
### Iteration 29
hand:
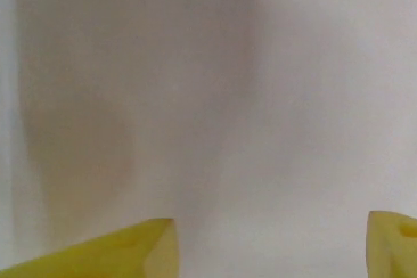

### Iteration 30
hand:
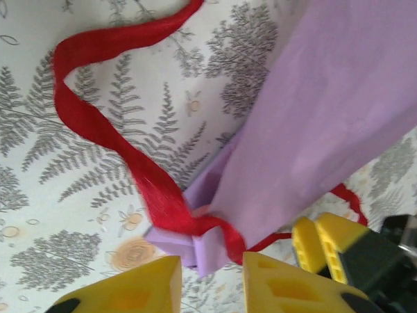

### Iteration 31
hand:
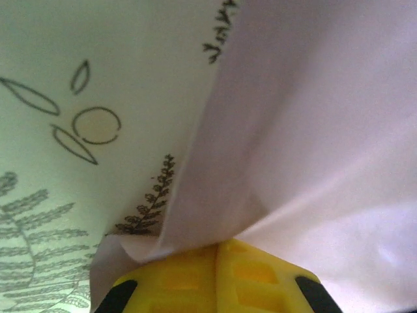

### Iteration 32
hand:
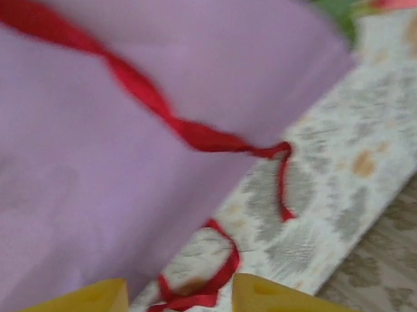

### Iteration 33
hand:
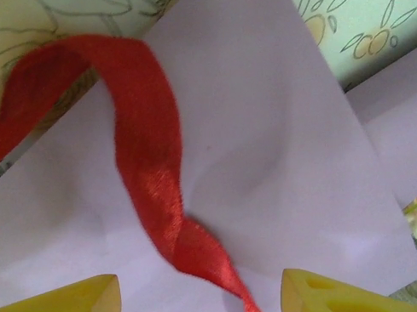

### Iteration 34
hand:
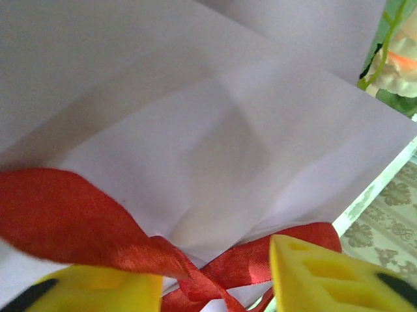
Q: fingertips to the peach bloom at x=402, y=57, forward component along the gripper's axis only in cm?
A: 6.2
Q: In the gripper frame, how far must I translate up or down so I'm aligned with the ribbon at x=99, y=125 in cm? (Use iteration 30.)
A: up: 2.5
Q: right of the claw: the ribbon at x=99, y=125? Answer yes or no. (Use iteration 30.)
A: no
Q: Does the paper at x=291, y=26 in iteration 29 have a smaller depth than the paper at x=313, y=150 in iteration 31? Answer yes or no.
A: no
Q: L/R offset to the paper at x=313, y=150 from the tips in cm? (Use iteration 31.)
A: right: 2.6
